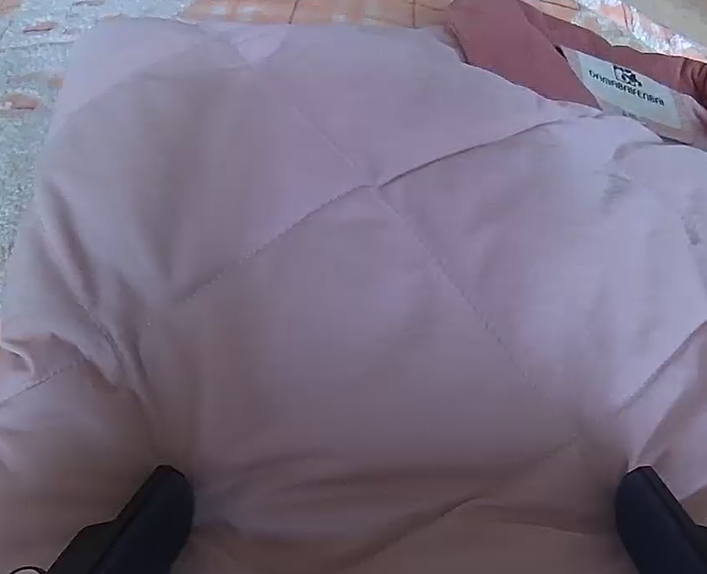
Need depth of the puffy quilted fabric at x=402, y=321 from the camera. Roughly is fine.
That's 11 cm.
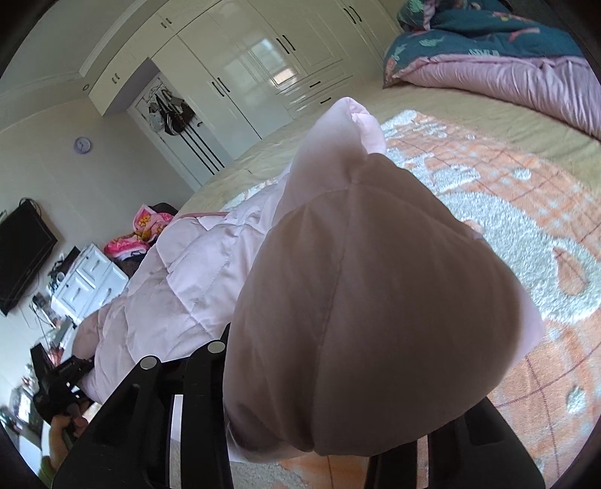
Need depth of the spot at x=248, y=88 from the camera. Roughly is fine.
That's 192 cm.
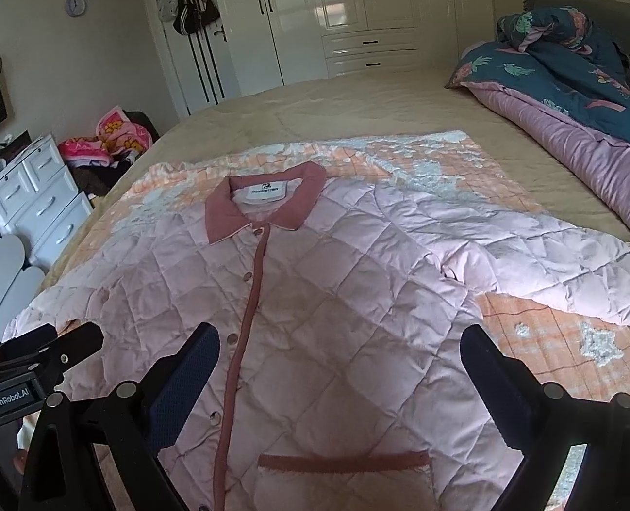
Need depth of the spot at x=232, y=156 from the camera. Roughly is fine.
That's 74 cm.
